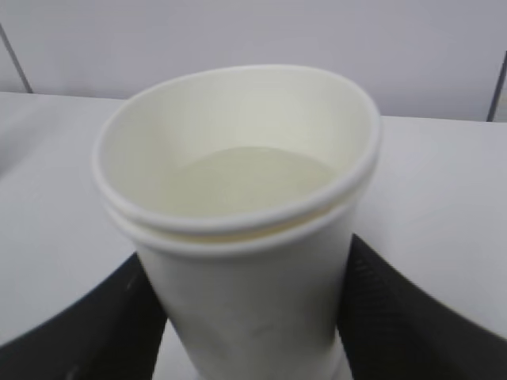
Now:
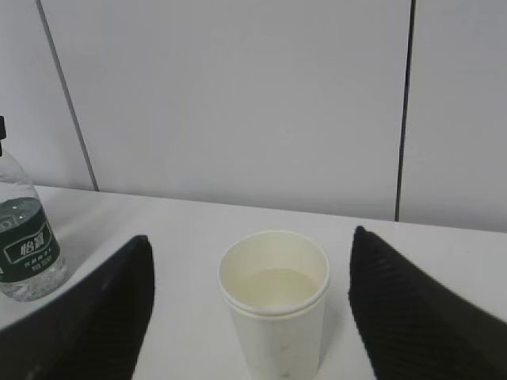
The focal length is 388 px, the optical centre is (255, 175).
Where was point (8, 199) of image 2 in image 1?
out of view
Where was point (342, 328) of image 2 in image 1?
hidden
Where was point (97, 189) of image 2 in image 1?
[30, 92]
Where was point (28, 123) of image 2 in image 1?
out of view
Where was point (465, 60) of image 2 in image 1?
out of view
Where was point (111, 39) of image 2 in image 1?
out of view
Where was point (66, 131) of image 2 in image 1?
out of view
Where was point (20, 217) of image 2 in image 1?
out of view
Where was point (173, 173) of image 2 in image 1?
[128, 60]
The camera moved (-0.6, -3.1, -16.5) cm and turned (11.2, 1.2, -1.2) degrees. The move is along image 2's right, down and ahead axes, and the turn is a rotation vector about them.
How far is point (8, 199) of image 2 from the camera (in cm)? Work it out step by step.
Same point in image 1: out of view, so can't triangulate
Depth ~ 34.4 cm
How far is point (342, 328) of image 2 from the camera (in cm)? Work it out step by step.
Same point in image 1: hidden, so can't triangulate
Depth ~ 31.0 cm
